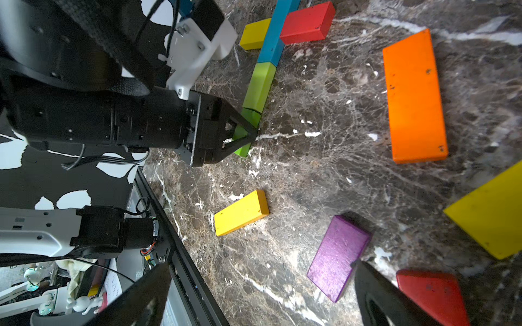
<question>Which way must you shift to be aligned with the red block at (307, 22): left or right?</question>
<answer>right</answer>
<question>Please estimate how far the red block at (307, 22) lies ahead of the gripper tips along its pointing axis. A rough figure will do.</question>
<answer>roughly 19 cm</answer>
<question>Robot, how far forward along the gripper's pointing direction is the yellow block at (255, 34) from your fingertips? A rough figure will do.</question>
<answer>roughly 26 cm</answer>
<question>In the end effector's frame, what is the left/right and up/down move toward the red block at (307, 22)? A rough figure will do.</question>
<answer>5 cm to the right, 13 cm up</answer>
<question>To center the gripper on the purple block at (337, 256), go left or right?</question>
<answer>right</answer>
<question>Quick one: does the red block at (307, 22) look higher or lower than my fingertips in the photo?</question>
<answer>higher</answer>
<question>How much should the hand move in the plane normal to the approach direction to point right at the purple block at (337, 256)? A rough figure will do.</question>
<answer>6 cm to the right, 4 cm down</answer>
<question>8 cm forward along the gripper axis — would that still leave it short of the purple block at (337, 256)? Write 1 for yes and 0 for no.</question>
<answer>0</answer>
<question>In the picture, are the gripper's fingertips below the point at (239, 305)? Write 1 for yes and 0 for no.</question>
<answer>0</answer>
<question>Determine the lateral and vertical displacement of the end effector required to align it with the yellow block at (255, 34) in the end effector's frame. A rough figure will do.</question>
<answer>1 cm to the left, 13 cm up</answer>
